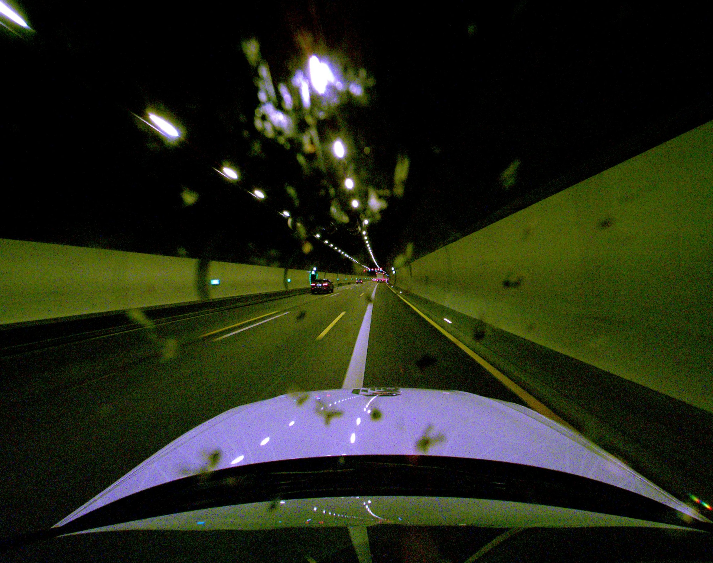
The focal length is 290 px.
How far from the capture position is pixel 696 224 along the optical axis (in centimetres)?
314

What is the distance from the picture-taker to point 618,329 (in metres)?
4.14

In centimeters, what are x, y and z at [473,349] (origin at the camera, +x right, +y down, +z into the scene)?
(251, 144, 617)

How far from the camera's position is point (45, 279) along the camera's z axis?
12.3 m

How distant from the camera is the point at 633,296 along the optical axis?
3961mm

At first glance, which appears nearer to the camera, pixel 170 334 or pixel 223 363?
pixel 223 363

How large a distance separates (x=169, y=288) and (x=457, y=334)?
1850cm

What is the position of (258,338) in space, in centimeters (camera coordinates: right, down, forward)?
(-271, 156, 837)

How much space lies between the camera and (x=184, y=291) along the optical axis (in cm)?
2055

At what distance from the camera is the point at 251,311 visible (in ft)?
52.9

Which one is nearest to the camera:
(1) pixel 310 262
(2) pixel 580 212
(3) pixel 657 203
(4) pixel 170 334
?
(3) pixel 657 203

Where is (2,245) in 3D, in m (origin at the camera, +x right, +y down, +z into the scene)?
(-12.13, -1.21, 10.75)

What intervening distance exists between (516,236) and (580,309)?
2.84 metres

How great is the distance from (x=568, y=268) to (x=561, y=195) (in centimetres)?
137

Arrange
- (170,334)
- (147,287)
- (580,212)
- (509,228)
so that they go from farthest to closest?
1. (147,287)
2. (170,334)
3. (509,228)
4. (580,212)

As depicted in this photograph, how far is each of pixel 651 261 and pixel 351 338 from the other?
6037 millimetres

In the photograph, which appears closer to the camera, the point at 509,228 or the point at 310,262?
the point at 509,228

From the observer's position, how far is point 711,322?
2978 mm

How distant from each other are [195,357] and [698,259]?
323 inches

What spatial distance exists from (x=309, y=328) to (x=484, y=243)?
6.35 metres

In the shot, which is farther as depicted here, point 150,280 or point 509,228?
point 150,280

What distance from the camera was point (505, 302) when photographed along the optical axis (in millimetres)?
7924

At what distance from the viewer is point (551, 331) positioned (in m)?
5.65
